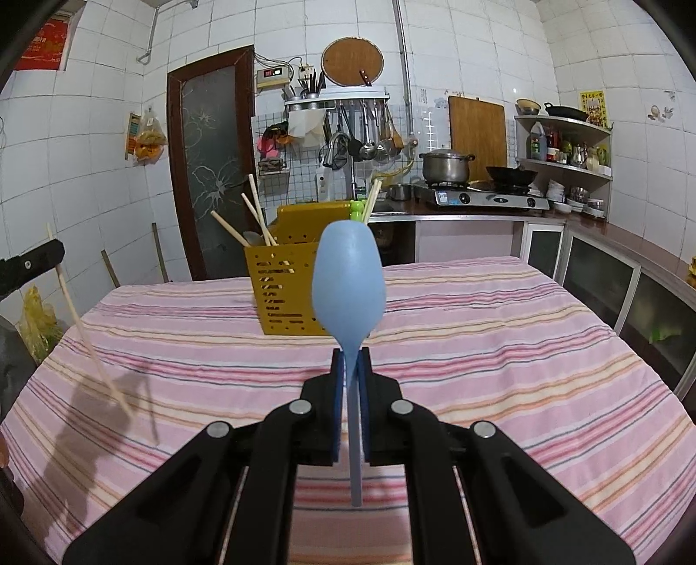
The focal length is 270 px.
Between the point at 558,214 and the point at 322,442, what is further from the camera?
the point at 558,214

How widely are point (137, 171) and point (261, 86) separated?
1017 mm

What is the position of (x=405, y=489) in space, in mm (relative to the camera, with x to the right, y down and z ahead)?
(43, 156, 157)

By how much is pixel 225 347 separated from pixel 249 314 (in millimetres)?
90

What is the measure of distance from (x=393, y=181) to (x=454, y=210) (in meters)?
0.53

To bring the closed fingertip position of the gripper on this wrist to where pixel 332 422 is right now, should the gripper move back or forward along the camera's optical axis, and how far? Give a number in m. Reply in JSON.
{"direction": "back", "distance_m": 0.053}

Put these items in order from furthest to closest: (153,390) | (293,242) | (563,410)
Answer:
(293,242) → (153,390) → (563,410)

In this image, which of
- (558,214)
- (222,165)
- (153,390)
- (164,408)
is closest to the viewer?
(164,408)

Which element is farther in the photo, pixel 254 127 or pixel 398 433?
pixel 254 127

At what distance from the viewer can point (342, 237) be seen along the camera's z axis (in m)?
0.12

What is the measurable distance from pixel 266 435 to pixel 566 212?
1869mm

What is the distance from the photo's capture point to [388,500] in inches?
5.93

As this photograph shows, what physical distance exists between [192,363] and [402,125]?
158.9 centimetres

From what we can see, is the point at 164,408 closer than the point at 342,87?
Yes

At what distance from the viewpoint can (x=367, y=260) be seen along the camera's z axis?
116 mm

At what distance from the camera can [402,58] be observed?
1187 millimetres

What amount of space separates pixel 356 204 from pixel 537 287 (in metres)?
0.35

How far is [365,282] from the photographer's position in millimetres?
113

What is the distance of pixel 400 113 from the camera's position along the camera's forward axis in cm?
134.0

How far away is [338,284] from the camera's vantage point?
0.363 ft

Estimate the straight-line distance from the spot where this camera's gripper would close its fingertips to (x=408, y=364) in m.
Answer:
0.18

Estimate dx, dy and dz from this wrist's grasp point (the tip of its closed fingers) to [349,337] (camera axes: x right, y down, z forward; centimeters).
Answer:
(-0.1, -1.4, -1.6)

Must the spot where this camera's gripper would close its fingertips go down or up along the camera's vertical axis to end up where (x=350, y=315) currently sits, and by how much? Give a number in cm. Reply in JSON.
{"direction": "up", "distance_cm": 2.4}

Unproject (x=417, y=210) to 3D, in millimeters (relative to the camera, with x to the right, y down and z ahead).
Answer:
(308, -341, 1155)

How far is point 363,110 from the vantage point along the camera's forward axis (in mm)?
1293

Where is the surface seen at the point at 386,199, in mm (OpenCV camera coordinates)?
(218, -500, 1494)

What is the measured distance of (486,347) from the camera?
29.6 cm
